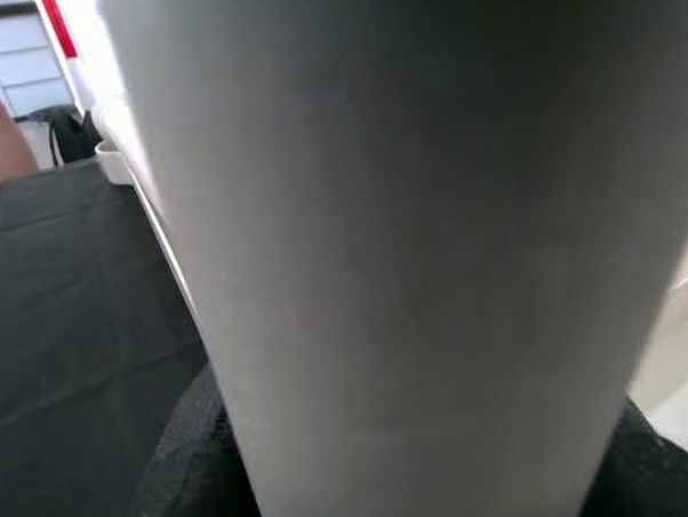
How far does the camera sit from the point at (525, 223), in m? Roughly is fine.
It's 0.04 m away.
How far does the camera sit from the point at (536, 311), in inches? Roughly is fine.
Maybe 2 in.
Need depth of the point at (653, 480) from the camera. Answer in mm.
61 mm from the camera.
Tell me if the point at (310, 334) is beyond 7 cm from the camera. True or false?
False.
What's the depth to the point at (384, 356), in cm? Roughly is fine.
5 cm or so.
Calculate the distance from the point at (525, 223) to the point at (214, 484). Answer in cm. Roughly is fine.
Looks like 5 cm.
